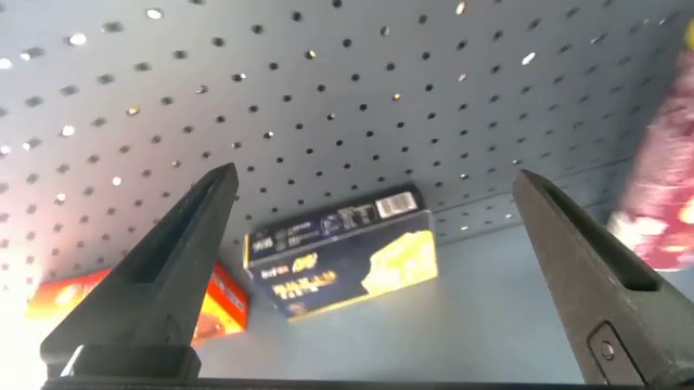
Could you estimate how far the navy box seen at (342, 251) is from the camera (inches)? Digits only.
12.1
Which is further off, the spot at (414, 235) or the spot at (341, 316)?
spot at (341, 316)
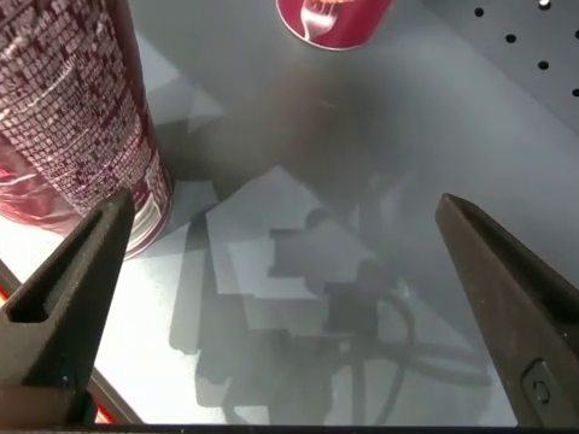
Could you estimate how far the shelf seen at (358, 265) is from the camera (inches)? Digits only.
8.2
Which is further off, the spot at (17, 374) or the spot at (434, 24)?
spot at (434, 24)
